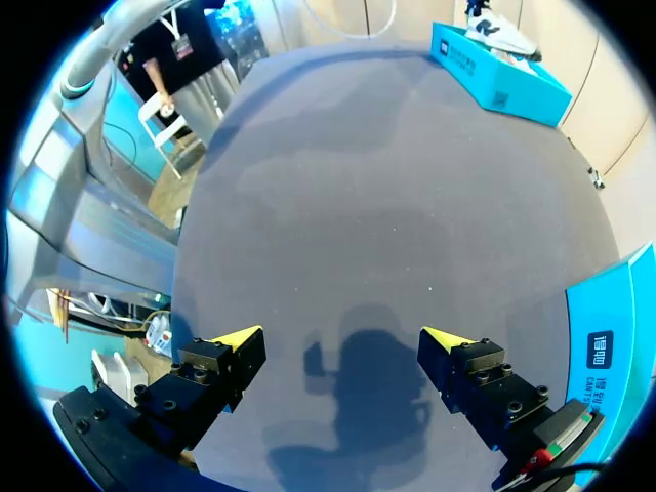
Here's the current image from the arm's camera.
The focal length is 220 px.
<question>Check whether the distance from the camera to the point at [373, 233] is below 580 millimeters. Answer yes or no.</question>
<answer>yes</answer>
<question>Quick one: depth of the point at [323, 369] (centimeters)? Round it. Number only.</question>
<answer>22</answer>
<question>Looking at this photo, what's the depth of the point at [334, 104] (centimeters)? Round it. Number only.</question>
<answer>37</answer>
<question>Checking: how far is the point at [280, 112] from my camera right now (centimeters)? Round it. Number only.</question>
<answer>39</answer>
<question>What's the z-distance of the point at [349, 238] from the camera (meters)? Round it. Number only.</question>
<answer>0.27</answer>
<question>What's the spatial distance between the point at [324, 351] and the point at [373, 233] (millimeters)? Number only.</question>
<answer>155</answer>
